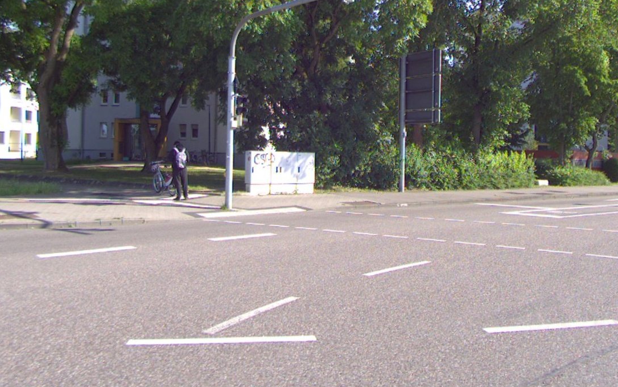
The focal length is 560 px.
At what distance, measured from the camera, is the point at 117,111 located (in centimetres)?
4648

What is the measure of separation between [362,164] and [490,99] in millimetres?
9523

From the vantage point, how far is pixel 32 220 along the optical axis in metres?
12.0

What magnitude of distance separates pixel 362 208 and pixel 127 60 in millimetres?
13805

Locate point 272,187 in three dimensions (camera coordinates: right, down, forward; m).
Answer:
(-1.28, -0.23, 19.82)

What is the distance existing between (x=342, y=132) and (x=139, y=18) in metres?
10.4

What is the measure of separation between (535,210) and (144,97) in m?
16.4

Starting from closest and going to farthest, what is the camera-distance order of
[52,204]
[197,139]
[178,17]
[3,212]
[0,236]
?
[0,236], [3,212], [52,204], [178,17], [197,139]

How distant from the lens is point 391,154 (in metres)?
23.7

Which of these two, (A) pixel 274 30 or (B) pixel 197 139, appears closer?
(A) pixel 274 30

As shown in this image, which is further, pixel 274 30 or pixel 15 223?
pixel 274 30

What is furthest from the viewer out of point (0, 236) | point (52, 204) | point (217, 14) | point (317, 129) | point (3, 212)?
point (317, 129)

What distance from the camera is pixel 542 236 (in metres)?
10.3

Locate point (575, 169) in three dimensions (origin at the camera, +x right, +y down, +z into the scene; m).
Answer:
(15.79, -1.41, 33.64)

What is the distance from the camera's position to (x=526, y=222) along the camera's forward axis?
1239cm

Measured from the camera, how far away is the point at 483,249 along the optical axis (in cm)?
874

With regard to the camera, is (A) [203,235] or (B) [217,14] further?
(B) [217,14]

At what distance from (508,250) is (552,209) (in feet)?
26.0

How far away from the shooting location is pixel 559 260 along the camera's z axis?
7.96m

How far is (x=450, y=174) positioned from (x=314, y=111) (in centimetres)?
772

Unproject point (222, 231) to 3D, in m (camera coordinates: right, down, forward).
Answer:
(-1.63, 0.68, 10.60)

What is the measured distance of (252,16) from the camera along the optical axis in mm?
16928

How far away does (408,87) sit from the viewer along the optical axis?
22574 millimetres
